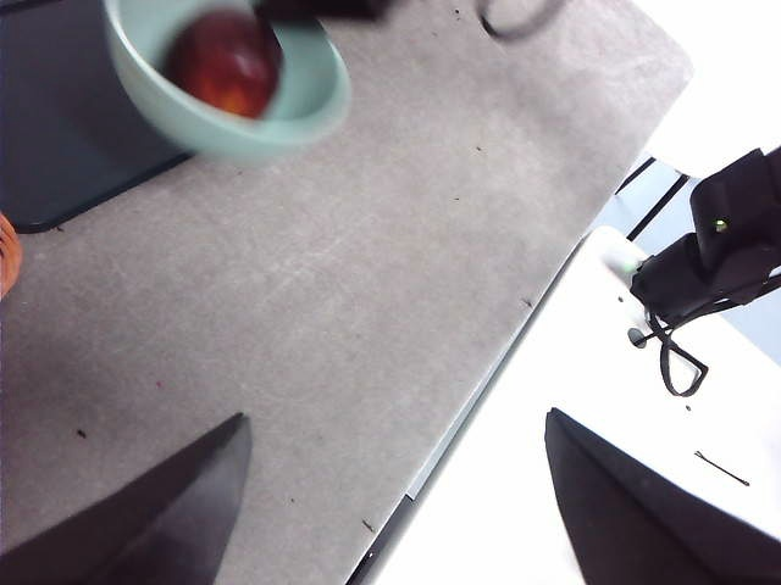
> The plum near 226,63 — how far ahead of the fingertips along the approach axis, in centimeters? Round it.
20
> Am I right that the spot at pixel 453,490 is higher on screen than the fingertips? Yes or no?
No
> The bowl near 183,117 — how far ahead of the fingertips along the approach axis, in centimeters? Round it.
18
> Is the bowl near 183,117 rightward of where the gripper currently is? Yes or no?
No
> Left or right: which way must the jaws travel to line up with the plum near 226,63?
left
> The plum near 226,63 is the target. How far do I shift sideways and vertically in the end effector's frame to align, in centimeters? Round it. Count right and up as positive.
[-9, 8]
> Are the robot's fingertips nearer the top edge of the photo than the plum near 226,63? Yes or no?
No
